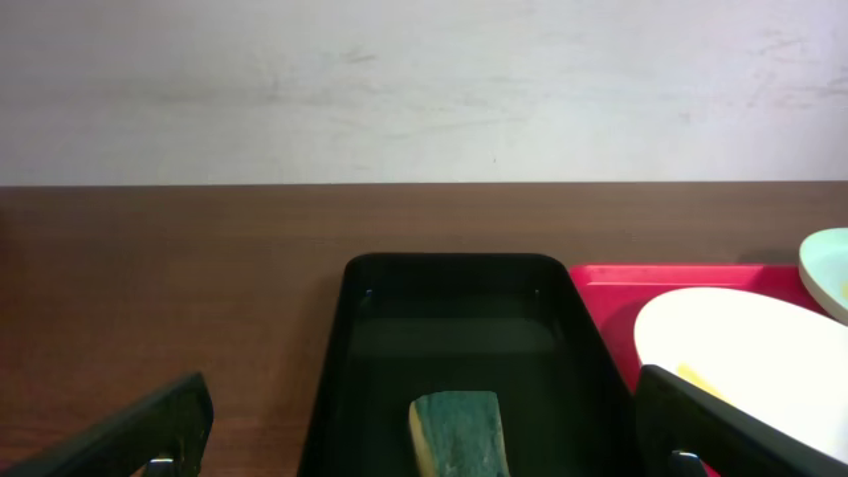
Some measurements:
[request] fingertips to the black tray at x=457, y=322, forward component along the tool axis only? Roughly is fine.
[reply] 23 cm
[request] Robot self-check: advance 14 cm in gripper direction; still short of the red tray at x=616, y=286? Yes or no?
[reply] yes
[request] How far is the red tray at x=616, y=286 laterally from where the fingertips are? Roughly is fine.
[reply] 18 cm to the right
[request] To get my fingers lined up with the black tray at x=457, y=322, which way and how far do I move sideways? Roughly is fine.
[reply] 3 cm to the right
